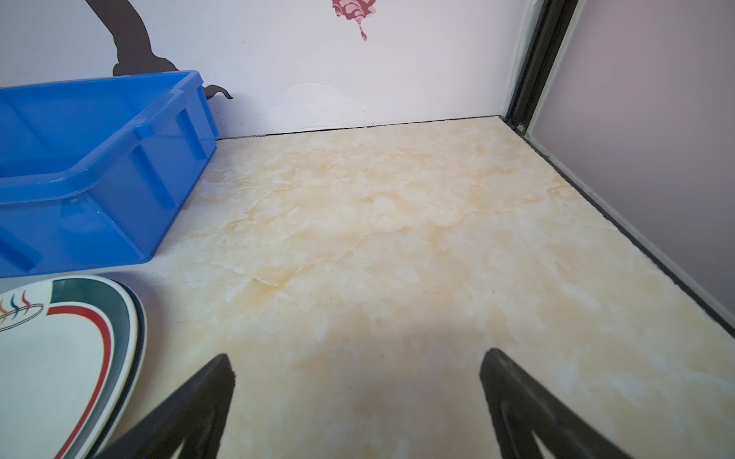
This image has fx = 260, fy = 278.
Q1. In this gripper-camera shot, is the blue bin at pixel (x=108, y=145) positioned more than 50 centimeters from the fingertips, measured point to point?
(1) Yes
(2) No
A1. (2)

Q2. Which side of the frame should the green-rimmed white plate at pixel (x=72, y=321) be slid toward to align with the gripper?
(1) right
(2) left
A2. (1)

Q3. which way does the blue bin at pixel (x=108, y=145) move in the image to get to the green-rimmed white plate at pixel (x=72, y=321), up or down?
(1) down
(2) up
A3. (1)

